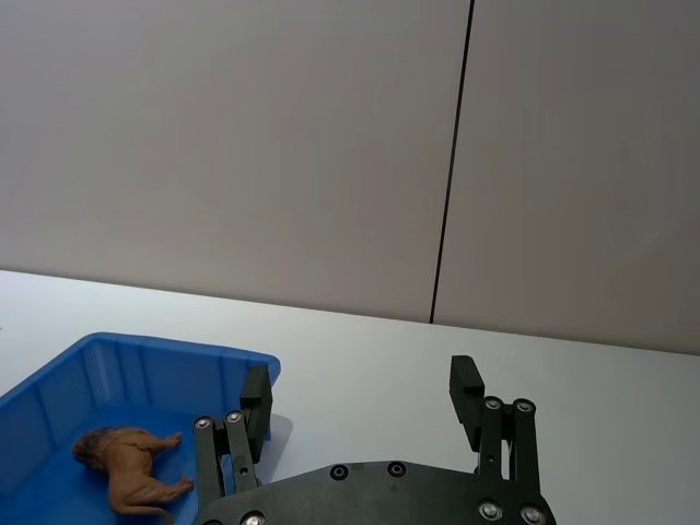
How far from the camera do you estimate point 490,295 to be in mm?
544

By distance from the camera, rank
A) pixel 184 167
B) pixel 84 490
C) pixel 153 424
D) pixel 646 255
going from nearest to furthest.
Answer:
pixel 84 490 < pixel 153 424 < pixel 646 255 < pixel 184 167

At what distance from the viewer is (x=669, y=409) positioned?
431 mm

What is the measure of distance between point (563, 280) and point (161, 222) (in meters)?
0.525

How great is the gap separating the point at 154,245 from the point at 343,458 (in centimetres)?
40.7

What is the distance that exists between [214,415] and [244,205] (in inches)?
10.69

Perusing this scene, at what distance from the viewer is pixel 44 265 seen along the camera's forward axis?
645 millimetres

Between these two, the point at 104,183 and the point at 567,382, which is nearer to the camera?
the point at 567,382

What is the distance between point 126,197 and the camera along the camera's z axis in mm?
579

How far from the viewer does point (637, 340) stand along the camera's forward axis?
52.9cm

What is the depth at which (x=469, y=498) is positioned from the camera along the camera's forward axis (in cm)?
10.7

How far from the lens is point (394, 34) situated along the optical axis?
45.1 cm

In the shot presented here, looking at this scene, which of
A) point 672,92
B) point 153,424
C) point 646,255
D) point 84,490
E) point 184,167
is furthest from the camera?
point 184,167

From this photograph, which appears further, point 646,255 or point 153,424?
point 646,255

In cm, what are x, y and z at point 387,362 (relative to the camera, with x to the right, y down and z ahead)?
(4.5, 11.2, 48.5)

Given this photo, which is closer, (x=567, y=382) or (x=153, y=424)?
(x=153, y=424)

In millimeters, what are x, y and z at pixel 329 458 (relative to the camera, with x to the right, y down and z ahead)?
(-15, 164, 359)

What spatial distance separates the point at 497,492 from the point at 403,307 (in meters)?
0.466

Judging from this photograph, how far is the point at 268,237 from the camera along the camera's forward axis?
0.568 meters

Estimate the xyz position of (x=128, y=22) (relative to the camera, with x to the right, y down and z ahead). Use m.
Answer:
(-0.253, -0.278, 0.492)

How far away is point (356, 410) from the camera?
1.355ft

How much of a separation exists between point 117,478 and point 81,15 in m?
0.505
